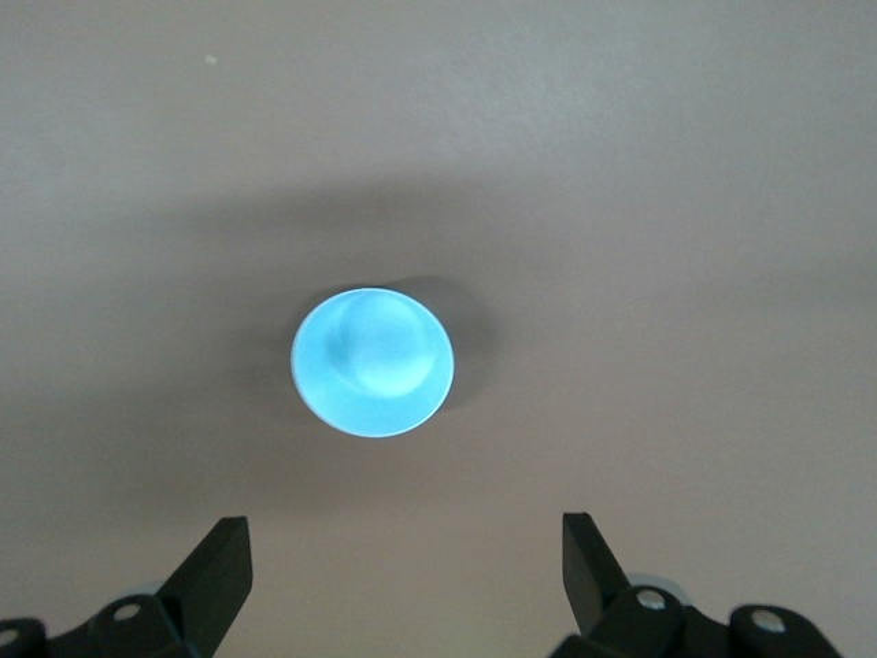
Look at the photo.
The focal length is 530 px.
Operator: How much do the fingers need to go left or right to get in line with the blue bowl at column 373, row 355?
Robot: Left: 44 mm
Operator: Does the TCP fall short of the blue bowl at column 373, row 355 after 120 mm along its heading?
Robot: Yes
